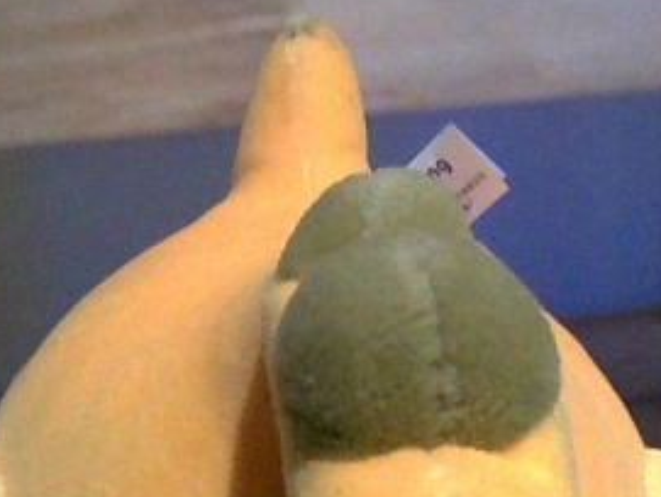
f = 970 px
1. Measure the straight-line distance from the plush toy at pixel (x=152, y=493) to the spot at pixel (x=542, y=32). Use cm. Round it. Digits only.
21
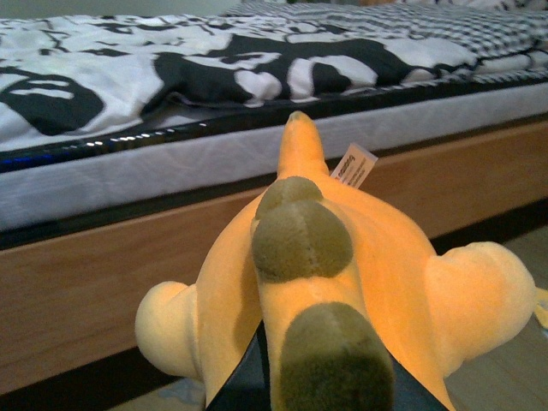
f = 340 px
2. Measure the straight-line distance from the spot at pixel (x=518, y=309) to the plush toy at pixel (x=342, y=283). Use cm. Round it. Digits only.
11
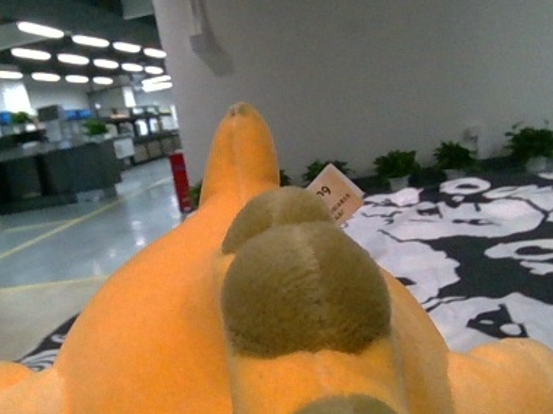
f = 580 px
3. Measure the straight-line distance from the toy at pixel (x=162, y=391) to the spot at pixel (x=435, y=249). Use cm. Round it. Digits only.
94
